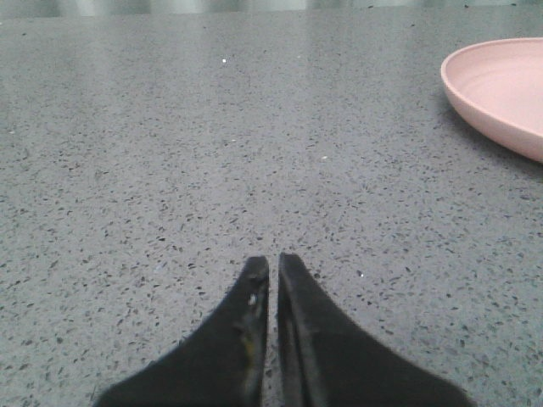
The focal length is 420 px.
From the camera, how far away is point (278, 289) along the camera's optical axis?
107mm

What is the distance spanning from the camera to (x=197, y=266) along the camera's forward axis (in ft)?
0.609

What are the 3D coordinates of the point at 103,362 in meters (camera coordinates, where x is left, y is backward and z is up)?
(0.060, -0.149, -0.062)

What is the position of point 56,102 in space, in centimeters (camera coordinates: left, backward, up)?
(17.5, -34.3, 6.9)

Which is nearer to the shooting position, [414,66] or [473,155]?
[473,155]

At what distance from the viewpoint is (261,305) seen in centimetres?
8.6

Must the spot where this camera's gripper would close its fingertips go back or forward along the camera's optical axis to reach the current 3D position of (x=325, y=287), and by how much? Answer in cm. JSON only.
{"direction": "forward", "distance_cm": 5.9}

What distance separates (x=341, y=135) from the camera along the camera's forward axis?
284mm

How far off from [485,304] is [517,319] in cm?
1.1

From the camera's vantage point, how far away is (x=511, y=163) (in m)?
0.249

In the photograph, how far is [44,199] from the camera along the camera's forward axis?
9.07 inches

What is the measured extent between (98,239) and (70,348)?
60 mm

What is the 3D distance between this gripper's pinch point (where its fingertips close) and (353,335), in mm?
47

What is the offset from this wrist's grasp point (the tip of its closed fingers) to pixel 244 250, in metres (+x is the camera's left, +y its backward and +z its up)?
(0.012, -0.077, 0.003)

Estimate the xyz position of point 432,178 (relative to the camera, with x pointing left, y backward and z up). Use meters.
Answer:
(-0.091, -0.238, 0.005)

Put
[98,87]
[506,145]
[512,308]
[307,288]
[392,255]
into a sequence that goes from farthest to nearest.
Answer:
[98,87] > [506,145] > [392,255] > [512,308] > [307,288]

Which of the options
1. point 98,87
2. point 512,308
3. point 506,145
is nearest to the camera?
point 512,308

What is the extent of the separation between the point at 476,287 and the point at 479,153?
0.115 meters

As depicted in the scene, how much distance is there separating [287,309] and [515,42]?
353mm

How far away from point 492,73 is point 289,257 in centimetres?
30.7

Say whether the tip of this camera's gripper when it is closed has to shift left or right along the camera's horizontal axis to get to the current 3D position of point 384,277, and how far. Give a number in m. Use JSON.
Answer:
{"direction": "right", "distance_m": 0.048}

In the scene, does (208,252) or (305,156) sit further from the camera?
(305,156)

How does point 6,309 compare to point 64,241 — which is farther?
point 64,241

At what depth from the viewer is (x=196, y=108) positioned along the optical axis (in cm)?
32.6

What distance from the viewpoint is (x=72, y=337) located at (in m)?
0.158

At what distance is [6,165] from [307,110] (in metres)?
0.205

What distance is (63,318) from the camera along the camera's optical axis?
6.49 inches
